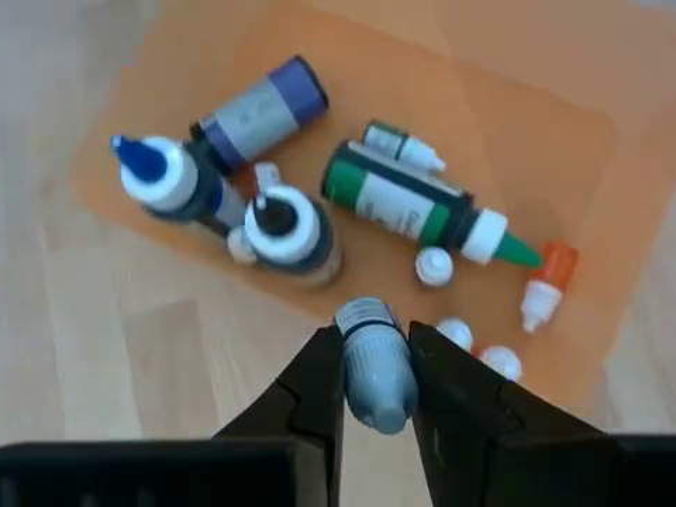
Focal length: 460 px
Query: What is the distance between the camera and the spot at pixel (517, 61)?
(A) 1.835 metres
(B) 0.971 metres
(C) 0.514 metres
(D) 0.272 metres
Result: D
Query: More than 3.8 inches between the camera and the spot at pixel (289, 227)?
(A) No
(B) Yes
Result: B
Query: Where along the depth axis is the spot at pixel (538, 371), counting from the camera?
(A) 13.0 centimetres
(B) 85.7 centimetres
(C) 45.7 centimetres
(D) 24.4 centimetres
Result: D
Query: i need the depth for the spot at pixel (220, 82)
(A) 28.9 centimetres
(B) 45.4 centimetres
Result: A
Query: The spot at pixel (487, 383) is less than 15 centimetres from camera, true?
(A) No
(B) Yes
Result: B
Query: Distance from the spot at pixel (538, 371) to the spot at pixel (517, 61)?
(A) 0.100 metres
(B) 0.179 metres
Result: B
